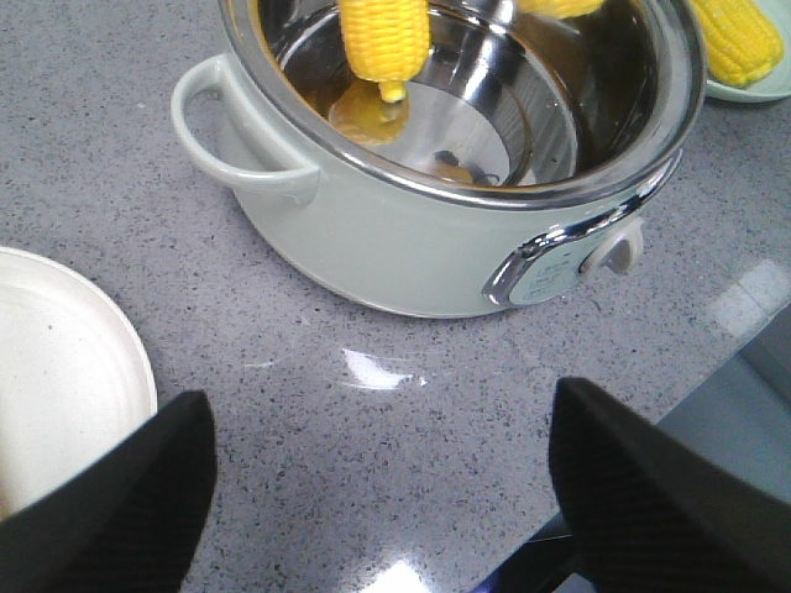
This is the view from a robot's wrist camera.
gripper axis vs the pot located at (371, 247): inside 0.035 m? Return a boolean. True
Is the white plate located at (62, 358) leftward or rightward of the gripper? Should be left.
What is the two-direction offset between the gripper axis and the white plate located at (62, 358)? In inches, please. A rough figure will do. The gripper should go 6 in to the left and 3 in down.
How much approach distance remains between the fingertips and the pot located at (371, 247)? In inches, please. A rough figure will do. 6 in in the pointing direction.
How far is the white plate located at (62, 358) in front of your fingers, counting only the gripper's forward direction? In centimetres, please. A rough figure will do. Estimated 17 cm.
